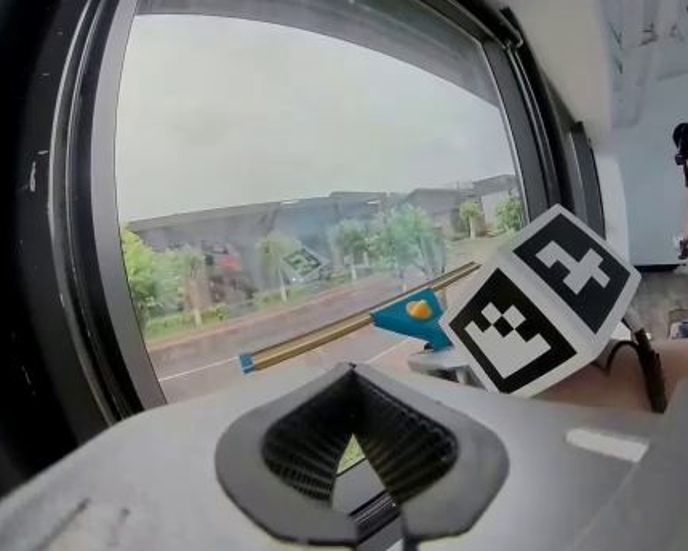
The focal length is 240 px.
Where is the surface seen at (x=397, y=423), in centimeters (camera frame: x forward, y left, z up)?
(7.8, -1.8, -5.2)

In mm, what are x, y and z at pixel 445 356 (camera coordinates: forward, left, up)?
(193, -85, -70)

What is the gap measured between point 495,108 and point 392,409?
0.700 meters

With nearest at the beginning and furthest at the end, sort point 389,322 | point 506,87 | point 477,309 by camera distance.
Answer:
point 477,309
point 389,322
point 506,87

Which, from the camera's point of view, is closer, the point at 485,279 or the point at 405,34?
the point at 485,279

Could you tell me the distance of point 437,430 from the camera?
2.47 inches

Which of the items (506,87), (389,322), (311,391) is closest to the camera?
(311,391)

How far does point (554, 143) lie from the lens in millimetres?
426

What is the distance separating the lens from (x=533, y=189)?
48.5cm

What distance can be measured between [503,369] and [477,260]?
1.268 ft

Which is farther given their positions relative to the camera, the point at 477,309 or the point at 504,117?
the point at 504,117

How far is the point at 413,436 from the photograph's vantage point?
0.072 meters

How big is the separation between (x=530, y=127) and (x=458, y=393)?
0.682 m

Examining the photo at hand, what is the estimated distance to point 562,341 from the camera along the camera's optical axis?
0.258 ft

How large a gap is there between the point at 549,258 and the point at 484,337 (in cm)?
5.0

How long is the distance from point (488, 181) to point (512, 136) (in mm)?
195

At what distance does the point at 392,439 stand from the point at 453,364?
0.110 meters

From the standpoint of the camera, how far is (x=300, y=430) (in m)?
0.075

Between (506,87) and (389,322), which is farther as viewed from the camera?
(506,87)

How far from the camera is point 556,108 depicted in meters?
0.408

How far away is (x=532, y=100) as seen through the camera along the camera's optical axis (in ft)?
1.347

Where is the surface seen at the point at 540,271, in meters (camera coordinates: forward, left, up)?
(0.091, -0.087, 0.000)

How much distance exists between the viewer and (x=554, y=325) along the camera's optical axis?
81mm
